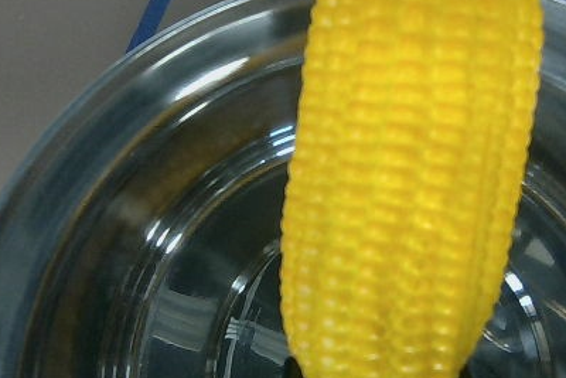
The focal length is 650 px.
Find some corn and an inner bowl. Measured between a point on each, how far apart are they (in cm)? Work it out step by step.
Corn: at (423, 50), depth: about 12.8 cm
Inner bowl: at (112, 336), depth: about 22.8 cm
Difference in the image plane: about 12.5 cm
Depth difference = 22.8 - 12.8 = 10.0 cm
Total distance = sqrt(difference in the image plane^2 + depth difference^2) = sqrt(12.5^2 + 10.0^2) = 16.0 cm
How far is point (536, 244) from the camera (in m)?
0.246
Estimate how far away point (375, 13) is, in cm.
13.1
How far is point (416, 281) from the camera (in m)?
0.130
